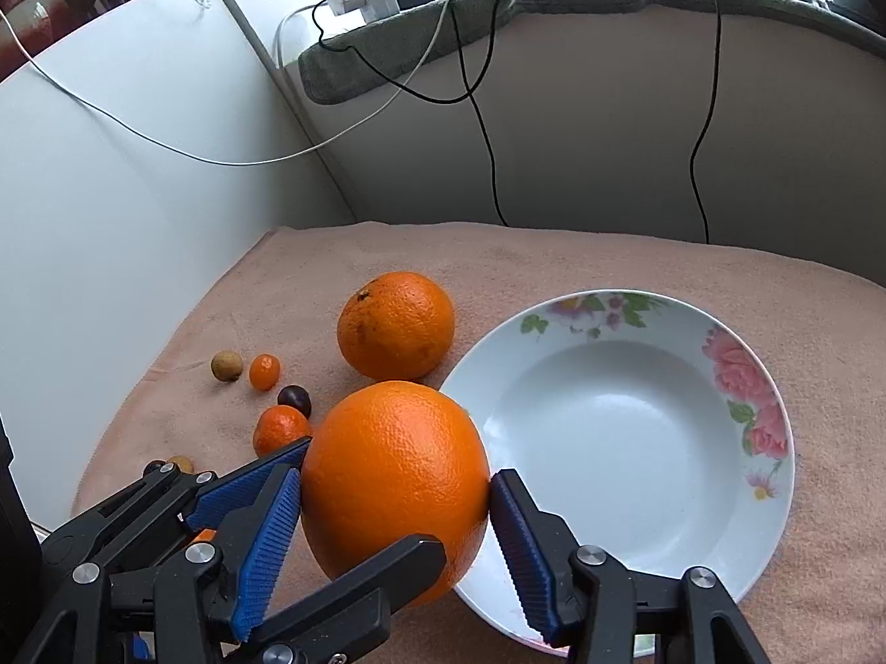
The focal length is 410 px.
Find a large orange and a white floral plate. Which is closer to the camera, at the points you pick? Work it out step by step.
Large orange: at (393, 462), depth ≈ 10.8 cm
White floral plate: at (638, 420), depth ≈ 17.7 cm
Depths: 10.8 < 17.7
Closer: large orange
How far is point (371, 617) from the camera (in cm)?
7.8
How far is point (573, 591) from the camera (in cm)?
6.7
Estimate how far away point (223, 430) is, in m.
0.31
